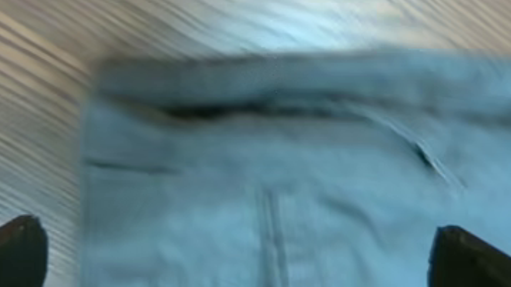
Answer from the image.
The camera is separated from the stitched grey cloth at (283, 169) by 0.271m.
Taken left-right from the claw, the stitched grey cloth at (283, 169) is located 0.025m to the right.
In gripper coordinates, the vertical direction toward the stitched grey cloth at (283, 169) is down.
